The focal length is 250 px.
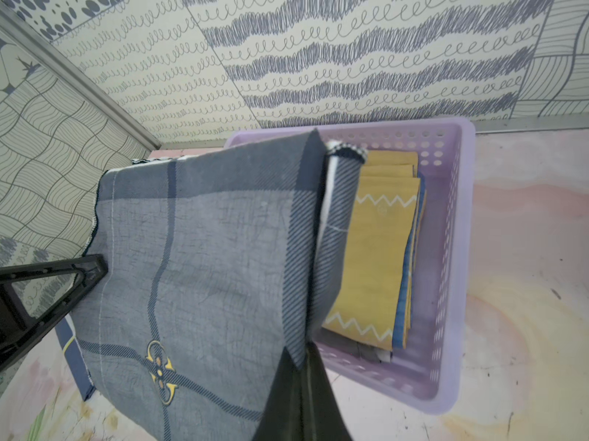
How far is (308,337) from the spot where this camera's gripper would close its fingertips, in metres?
0.008

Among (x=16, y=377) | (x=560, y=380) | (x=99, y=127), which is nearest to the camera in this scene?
(x=560, y=380)

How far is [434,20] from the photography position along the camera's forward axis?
0.909ft

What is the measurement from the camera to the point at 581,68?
276 millimetres

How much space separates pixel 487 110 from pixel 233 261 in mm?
404

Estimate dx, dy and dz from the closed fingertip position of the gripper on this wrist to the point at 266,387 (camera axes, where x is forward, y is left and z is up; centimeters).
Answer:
(3.7, 1.7, -3.4)

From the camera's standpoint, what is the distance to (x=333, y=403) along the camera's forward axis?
6.8cm

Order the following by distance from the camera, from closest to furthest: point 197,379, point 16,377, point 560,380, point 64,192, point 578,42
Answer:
point 197,379 < point 560,380 < point 578,42 < point 16,377 < point 64,192

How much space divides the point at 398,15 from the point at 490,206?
23.4 cm

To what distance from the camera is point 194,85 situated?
47.4cm

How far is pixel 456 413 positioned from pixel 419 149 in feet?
0.851

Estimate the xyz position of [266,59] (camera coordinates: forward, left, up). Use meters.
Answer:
(0.379, 0.044, 0.233)

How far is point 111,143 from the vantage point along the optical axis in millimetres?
635

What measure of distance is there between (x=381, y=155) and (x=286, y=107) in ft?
0.702

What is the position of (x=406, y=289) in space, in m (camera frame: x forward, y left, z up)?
(0.237, -0.107, -0.061)

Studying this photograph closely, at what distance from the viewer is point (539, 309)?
0.766 feet

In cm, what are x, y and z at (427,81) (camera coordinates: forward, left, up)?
(33.3, -18.1, 17.7)

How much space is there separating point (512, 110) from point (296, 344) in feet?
1.408

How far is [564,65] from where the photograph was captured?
0.277 meters

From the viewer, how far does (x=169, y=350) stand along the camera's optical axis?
181 millimetres

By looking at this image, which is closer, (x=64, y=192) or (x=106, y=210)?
(x=106, y=210)

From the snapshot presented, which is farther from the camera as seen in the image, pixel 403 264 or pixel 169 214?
pixel 403 264

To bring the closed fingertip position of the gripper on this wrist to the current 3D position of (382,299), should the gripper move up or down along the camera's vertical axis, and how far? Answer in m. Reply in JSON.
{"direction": "down", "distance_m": 0.022}

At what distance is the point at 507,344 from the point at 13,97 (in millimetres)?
858

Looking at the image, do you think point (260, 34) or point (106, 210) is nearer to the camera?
point (106, 210)

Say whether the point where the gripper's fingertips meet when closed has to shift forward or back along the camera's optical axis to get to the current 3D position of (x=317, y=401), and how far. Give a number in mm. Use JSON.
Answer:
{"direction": "back", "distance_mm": 28}

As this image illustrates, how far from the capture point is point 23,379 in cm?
47.4
